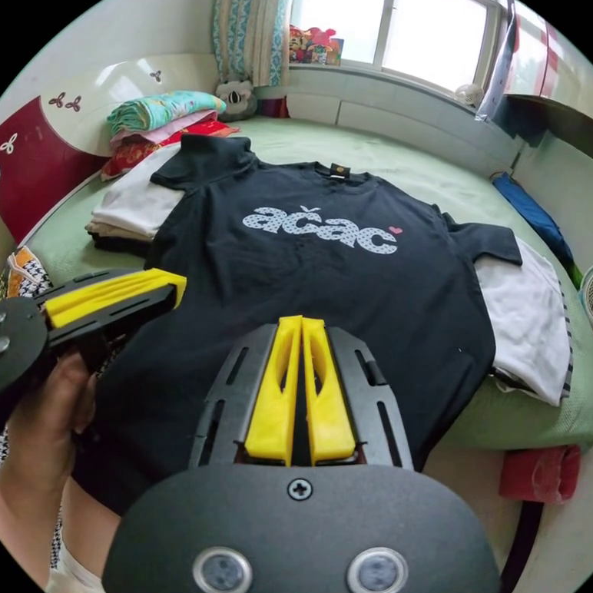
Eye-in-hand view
**In the actual world, pixel (x=401, y=147) is how far from pixel (x=173, y=262)?**
141.1cm

**Checking: how far is pixel (x=427, y=258) from pixel (x=183, y=216)?**
45.3cm

**i need the depth for pixel (x=183, y=216)**
35.9cm

**Which is more close to camera, pixel (x=246, y=427) or pixel (x=333, y=296)?**
pixel (x=246, y=427)

**What's the distance from my viewpoint to pixel (x=481, y=268)?**
29.9cm

**What depth would a depth sensor at the camera report for pixel (x=401, y=147)?**
106.7cm

**distance from camera to pixel (x=427, y=258)?**
35.3cm

**How much distance separates the camera from pixel (x=173, y=262)?**
32.4cm

